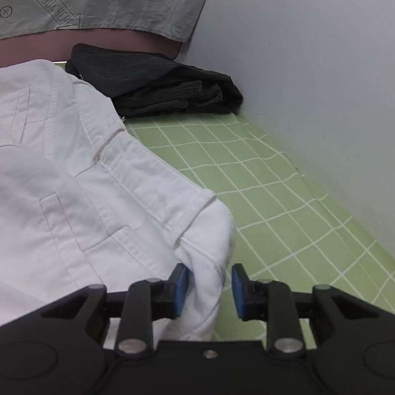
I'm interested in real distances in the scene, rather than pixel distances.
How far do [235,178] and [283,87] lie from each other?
175 mm

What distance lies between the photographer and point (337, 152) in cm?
31.4

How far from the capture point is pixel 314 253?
25.2 centimetres

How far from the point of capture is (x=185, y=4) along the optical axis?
0.464 meters

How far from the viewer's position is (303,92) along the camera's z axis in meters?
0.340

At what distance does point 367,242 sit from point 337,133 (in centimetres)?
14.6

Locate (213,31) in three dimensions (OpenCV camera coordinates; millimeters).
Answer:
(28, -337, 469)

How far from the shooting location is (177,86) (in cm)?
35.6

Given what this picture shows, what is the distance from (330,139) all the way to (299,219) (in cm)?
12.3

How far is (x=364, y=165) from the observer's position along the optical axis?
0.283 m

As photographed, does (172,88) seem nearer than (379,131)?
No

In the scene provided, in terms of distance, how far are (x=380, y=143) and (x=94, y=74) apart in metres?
0.387

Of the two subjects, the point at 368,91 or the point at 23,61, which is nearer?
the point at 368,91

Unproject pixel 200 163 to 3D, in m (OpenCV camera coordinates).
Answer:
(0.003, -0.040, 0.314)

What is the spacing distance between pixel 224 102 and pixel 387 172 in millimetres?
275

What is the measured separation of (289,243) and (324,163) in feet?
0.485

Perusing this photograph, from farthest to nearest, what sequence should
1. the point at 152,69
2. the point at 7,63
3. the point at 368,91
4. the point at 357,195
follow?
the point at 7,63 > the point at 152,69 > the point at 357,195 > the point at 368,91

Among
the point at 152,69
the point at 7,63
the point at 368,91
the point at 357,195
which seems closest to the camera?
the point at 368,91

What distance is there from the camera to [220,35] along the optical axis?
456 mm

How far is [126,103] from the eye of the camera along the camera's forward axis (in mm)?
320

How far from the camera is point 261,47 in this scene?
1.255 ft

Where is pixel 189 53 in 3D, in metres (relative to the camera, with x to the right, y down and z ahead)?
(-0.021, -0.329, 0.549)

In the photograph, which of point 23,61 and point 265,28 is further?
point 23,61
